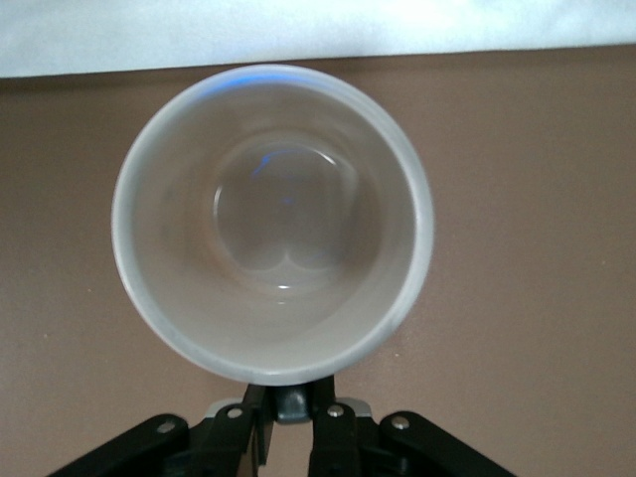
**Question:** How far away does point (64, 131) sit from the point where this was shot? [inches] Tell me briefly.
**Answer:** About 7.7 inches.

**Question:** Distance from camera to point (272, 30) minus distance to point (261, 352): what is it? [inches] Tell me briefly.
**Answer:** By about 2.4 inches.

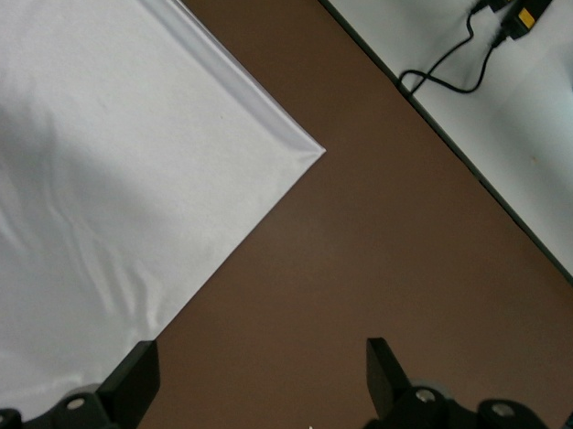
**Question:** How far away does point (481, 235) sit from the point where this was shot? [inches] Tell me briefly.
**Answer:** About 25.3 inches.

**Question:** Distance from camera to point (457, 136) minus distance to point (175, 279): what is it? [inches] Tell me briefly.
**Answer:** By about 3.9 inches.

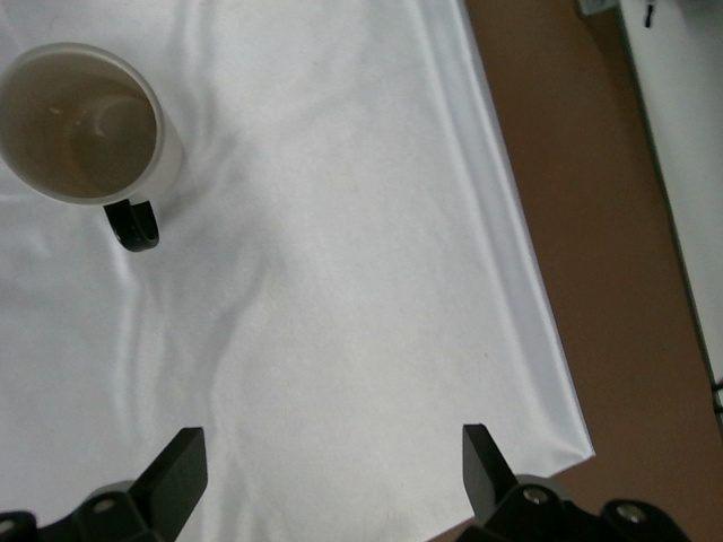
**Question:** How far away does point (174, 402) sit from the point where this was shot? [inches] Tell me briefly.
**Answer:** About 14.3 inches.

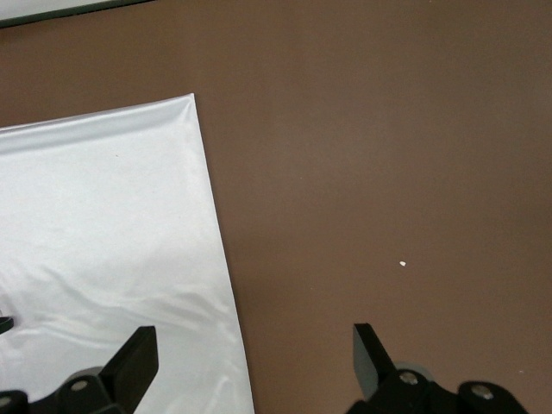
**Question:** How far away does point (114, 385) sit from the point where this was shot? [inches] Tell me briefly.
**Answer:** About 4.4 inches.

